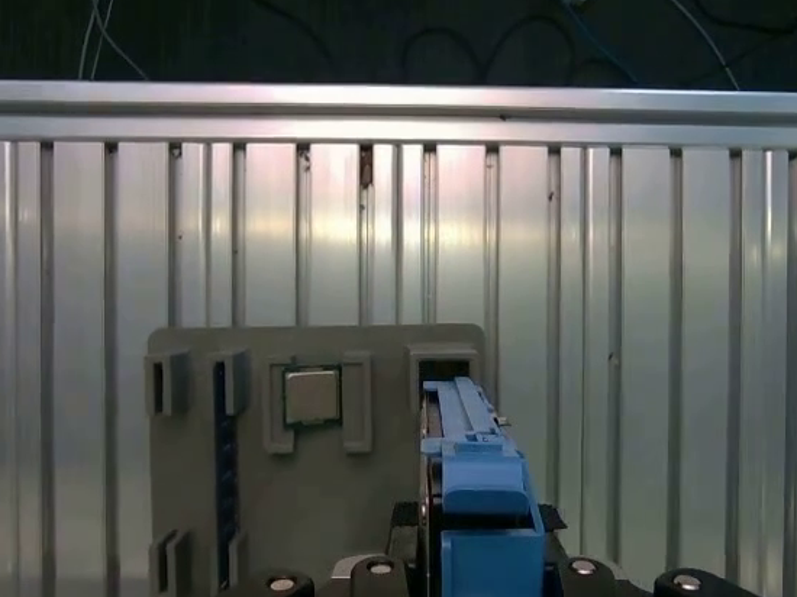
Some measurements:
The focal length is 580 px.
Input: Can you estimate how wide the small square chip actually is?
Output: 3.3 cm
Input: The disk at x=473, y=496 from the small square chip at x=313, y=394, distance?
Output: 24.0 cm
